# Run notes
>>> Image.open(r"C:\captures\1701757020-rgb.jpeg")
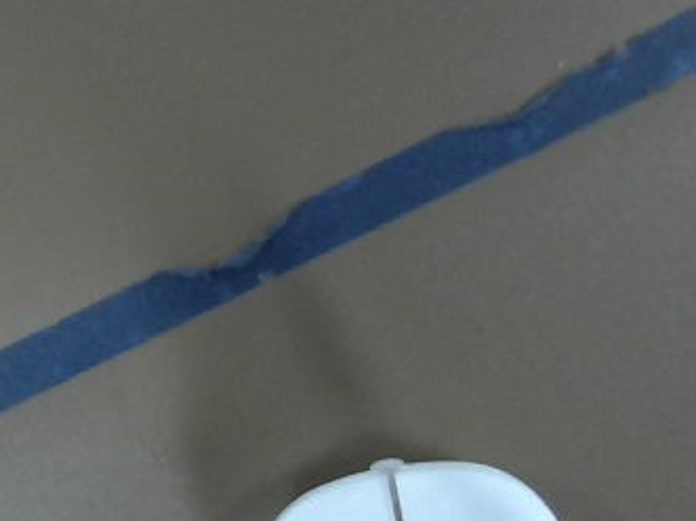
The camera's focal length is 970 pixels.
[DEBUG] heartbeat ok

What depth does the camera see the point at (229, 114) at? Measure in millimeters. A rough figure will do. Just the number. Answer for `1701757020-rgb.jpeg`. 163
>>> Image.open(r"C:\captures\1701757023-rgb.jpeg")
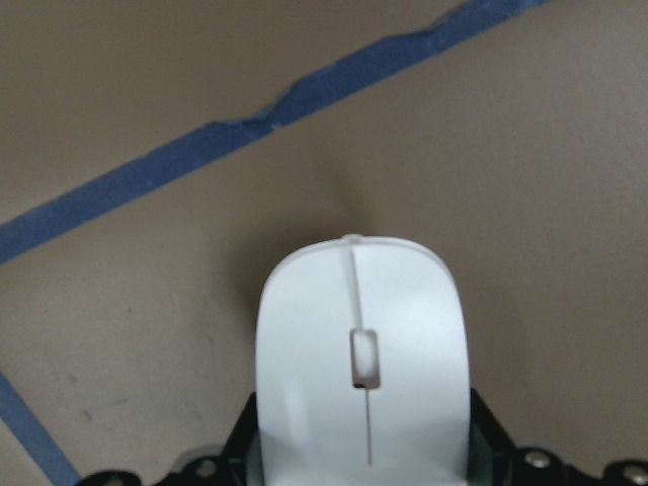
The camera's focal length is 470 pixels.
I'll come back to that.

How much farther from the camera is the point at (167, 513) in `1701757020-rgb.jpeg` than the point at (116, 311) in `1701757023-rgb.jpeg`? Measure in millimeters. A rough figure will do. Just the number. 27
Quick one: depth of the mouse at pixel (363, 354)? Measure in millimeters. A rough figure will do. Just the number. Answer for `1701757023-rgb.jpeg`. 134
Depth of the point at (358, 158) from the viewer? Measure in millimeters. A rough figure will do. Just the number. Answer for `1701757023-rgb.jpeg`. 138
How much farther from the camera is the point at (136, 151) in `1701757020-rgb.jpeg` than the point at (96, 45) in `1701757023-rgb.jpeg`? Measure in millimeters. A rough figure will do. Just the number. 38
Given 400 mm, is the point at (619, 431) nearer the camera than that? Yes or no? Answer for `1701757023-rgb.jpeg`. yes
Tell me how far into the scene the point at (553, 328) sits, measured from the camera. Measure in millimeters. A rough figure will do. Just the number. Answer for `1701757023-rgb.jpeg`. 157
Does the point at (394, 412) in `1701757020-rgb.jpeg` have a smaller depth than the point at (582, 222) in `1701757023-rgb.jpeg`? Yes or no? no
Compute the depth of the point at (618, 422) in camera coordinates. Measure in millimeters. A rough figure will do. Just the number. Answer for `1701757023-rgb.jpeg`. 169
